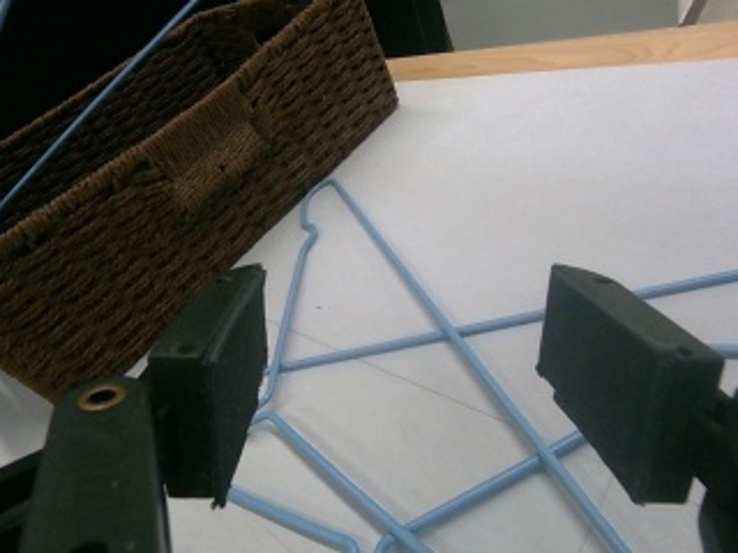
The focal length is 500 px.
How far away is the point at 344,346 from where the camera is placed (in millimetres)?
280

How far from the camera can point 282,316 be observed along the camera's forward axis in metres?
0.319

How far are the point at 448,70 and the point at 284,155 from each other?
0.770 ft

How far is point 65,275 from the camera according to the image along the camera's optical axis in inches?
11.62

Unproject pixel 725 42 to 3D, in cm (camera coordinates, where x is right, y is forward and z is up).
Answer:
(27.1, 38.3, 17.8)

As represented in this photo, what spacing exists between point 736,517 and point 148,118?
60.4 cm

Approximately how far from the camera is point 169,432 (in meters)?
0.073

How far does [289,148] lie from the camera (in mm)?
395

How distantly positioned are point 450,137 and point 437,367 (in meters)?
0.216

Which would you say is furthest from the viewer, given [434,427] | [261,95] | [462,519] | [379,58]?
[379,58]

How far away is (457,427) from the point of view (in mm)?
221

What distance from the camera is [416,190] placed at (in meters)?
0.361

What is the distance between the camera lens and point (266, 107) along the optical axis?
364 mm

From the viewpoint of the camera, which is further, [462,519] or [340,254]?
[340,254]

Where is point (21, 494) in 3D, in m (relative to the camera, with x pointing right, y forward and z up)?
(-0.045, 0.064, -0.028)

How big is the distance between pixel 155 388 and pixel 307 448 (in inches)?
6.93

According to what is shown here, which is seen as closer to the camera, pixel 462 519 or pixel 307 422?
pixel 462 519

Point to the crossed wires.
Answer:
(453, 332)
